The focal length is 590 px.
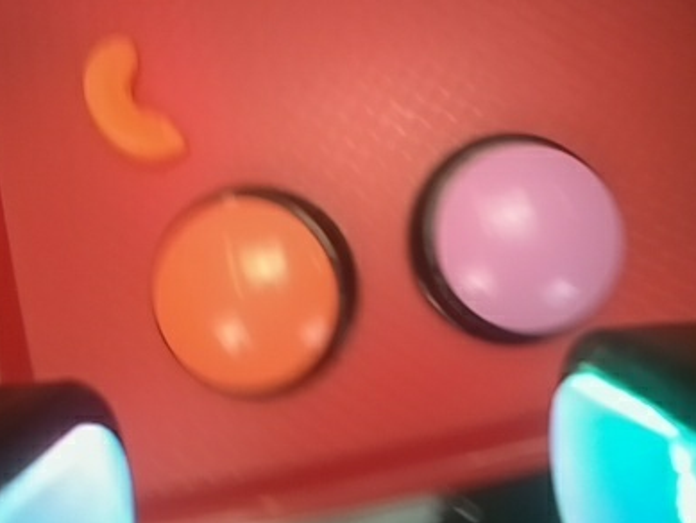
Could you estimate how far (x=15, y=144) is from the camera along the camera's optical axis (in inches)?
10.24

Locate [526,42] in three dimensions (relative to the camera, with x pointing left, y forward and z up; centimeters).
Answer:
(-8.0, 25.4, 9.7)

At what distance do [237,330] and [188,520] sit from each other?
0.092 metres

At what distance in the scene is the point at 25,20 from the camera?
0.853 ft

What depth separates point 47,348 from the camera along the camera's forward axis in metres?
0.261

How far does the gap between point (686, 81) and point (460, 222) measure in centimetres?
12.7

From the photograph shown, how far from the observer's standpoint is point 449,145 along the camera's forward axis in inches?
10.03

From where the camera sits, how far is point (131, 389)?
0.260 meters

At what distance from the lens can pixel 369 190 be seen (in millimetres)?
256

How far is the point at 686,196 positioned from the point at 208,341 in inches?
8.33

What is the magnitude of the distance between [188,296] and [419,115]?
123mm

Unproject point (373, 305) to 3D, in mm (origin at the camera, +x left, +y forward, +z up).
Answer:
(-11, 256, -19)

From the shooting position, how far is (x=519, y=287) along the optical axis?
9.06 inches

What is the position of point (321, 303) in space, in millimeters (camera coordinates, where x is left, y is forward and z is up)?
(10, 230, -16)

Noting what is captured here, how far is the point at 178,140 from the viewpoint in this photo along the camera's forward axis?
0.826ft

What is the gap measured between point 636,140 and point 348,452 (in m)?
0.184

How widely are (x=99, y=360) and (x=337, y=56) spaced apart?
17.0 cm

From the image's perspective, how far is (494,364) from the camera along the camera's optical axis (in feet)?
0.836
